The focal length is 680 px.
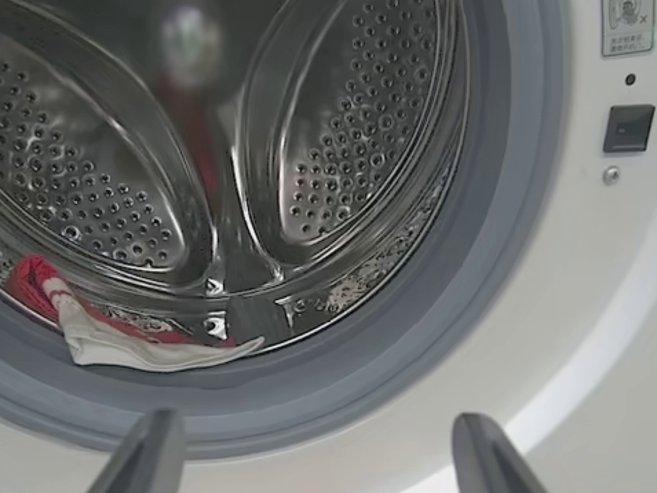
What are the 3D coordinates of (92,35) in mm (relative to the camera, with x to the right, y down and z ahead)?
(-105, -93, 318)

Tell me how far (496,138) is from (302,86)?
0.093m

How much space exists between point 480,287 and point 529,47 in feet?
0.355

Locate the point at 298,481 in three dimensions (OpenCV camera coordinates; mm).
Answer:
(-17, 132, 359)

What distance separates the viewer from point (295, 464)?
13.99 inches

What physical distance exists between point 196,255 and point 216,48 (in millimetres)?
109

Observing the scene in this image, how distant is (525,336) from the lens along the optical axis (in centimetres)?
34.9

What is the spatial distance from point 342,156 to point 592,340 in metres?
0.163

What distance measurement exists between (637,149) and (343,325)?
169mm

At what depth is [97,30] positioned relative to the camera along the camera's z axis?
317mm

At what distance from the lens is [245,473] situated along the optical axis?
0.352 meters

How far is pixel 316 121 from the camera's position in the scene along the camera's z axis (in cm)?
33.8

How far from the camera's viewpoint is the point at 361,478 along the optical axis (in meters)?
0.365

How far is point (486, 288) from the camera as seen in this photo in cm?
33.3

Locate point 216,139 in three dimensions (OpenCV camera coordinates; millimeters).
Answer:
(-55, -51, 344)

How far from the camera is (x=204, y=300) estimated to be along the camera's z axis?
384 mm

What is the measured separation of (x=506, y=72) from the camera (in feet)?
0.976

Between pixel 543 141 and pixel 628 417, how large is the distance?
167 millimetres
